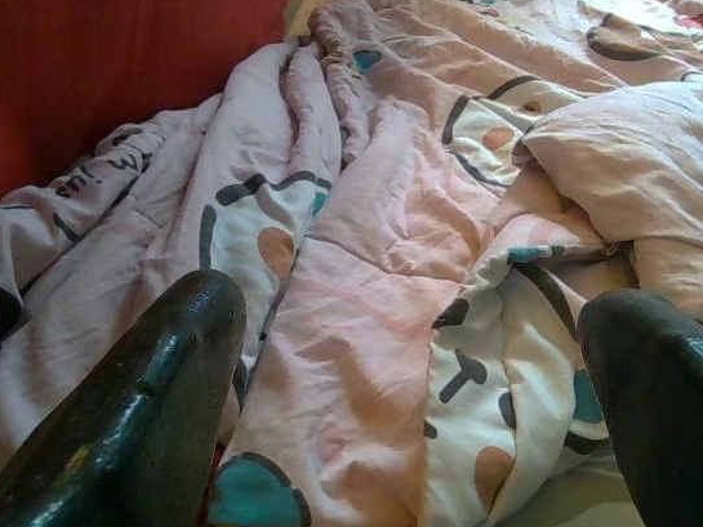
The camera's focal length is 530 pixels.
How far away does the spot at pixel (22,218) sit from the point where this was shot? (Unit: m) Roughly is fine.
0.28
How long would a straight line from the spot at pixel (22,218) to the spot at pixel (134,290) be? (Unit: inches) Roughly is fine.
3
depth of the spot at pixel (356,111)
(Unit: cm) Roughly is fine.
49
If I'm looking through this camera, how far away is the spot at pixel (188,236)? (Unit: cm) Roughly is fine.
29
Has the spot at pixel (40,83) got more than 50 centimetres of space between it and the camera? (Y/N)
N
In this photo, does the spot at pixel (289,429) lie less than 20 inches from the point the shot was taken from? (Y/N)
Y
